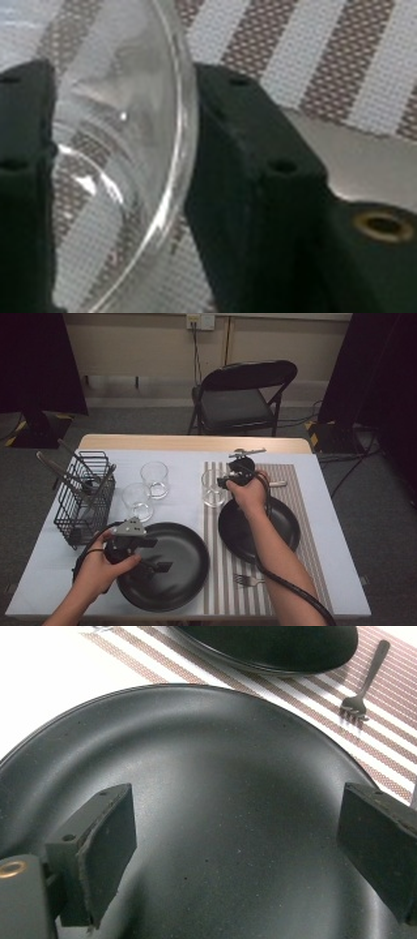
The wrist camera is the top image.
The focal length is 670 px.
When you look at this photo, can you tell me which of the two, point (185, 250) or point (350, 216), is positioned farther away from the camera that took it?
Point (185, 250).
What depth does the camera see point (326, 240) at?
7.7 cm.
Which is nearer to us in this shot, point (384, 118) or point (390, 253)?
Point (390, 253).
point (87, 259) further than 10 cm from cam
(Y/N)
Y.
What's the distance from my viewpoint to point (332, 59)?
17.9 cm.
